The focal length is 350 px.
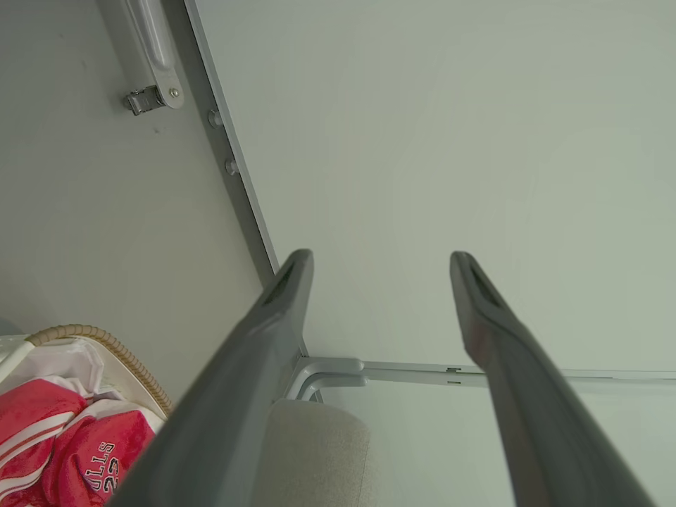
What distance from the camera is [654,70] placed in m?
0.405

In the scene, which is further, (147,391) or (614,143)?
(614,143)

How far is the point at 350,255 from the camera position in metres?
0.728

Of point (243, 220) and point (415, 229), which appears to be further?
point (243, 220)

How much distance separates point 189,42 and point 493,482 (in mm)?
1408

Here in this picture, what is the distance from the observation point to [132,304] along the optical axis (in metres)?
0.533

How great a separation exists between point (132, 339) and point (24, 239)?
19.9 cm

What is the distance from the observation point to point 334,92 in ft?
1.810

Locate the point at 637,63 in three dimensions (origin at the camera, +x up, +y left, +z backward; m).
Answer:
(0.256, -0.402, -0.409)

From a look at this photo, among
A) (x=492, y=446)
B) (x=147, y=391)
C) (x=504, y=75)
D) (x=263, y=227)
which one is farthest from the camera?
(x=492, y=446)

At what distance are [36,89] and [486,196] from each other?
2.084ft

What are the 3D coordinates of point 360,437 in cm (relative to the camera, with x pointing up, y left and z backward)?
(-33.4, -4.1, -63.3)

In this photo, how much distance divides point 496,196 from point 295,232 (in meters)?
0.397

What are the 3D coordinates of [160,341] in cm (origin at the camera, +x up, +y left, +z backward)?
(-14.2, 28.2, -58.2)

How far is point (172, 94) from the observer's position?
0.507 m

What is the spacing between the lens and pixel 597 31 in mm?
406

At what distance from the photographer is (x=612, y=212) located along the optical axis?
0.527 meters

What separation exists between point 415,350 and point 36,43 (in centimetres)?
84.1

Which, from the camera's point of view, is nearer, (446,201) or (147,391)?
(147,391)

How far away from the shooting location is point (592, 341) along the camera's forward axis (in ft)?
2.249

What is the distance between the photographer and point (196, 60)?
645mm

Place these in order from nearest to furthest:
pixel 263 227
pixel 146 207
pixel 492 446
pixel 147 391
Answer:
pixel 147 391
pixel 146 207
pixel 263 227
pixel 492 446

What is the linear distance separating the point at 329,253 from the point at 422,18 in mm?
452
